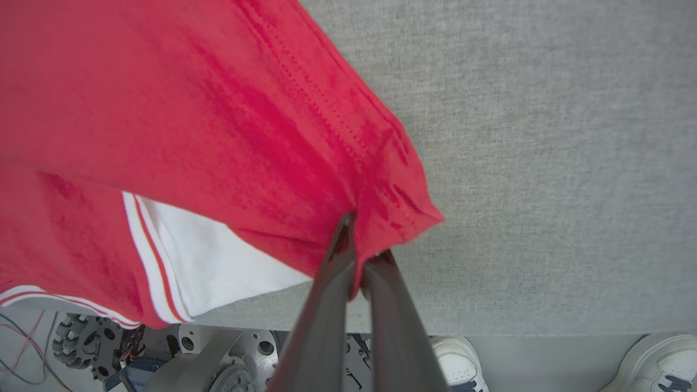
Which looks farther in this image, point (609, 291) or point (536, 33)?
point (609, 291)

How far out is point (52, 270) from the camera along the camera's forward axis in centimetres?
16.0

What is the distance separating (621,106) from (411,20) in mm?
87

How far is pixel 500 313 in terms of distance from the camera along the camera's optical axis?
0.450 feet

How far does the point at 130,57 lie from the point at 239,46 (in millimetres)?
52

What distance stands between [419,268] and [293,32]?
4.68 inches

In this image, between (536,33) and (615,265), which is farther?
(615,265)

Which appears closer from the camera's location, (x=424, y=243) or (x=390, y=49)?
(x=390, y=49)

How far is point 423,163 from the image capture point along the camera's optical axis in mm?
112

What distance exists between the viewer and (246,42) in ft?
0.344

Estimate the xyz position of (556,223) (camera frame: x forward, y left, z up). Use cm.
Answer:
(11.6, -9.3, -1.3)

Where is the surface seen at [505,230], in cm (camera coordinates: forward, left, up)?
(12.0, -7.2, -1.7)

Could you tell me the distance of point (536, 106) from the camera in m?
0.102

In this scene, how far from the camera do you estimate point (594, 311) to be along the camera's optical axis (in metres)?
0.131

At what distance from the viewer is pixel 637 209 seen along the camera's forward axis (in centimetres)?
11.0

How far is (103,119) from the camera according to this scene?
0.408 feet

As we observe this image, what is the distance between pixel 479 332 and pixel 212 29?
0.634 ft

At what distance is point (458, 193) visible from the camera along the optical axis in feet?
0.382

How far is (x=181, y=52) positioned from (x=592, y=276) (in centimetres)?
21.1

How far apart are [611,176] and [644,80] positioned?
0.038m

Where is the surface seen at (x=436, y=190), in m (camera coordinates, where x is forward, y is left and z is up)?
(0.117, -0.039, 0.002)
